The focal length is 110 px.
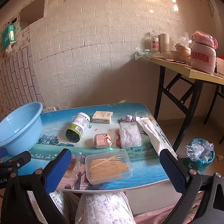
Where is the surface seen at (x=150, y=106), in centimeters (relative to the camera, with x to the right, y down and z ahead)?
(37.5, -6.0, 96.9)

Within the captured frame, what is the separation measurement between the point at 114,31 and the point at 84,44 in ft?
0.77

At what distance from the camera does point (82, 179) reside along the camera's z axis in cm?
18.7

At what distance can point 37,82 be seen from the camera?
772 mm

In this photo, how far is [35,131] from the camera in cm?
26.1

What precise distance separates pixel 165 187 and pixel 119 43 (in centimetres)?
113.0

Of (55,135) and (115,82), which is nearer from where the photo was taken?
(55,135)

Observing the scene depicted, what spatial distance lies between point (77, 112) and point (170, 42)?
860mm

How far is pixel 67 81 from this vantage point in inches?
31.77

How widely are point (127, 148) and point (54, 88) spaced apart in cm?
85.0

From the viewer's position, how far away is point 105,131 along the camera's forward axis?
318 mm

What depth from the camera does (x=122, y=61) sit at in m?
0.75

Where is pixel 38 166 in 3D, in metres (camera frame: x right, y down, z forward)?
(-0.202, 0.144, 0.208)

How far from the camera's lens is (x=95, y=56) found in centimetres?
71.9

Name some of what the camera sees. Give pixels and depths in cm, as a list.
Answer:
- long white paper sachet [153, 134]: 25.9 cm
- low scenery-printed table [149, 174]: 18.6 cm
- yellow tissue pack [102, 117]: 35.1 cm
- pink small case [102, 140]: 25.4 cm

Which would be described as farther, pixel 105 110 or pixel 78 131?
pixel 105 110

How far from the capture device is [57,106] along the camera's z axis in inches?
36.43

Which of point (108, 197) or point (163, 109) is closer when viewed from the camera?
point (108, 197)
